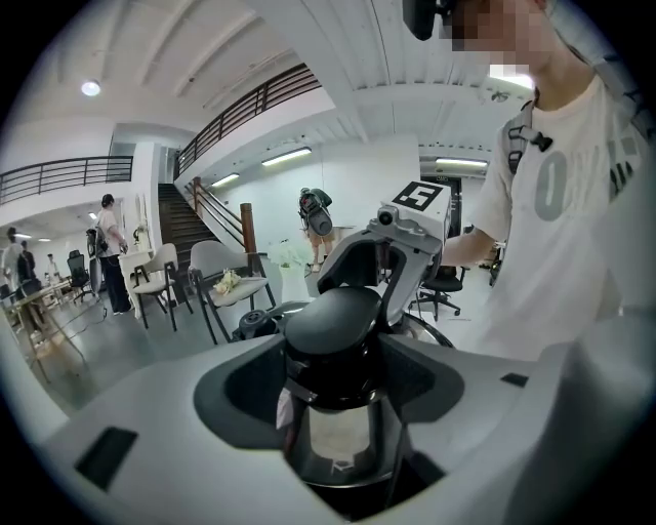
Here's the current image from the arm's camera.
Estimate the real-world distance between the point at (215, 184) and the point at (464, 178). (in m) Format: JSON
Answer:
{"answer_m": 7.61}
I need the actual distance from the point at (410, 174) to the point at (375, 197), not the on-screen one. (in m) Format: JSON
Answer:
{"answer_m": 0.79}
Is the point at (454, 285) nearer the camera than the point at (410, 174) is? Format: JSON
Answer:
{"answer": true}
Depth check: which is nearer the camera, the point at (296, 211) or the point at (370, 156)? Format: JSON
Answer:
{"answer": "point at (370, 156)"}
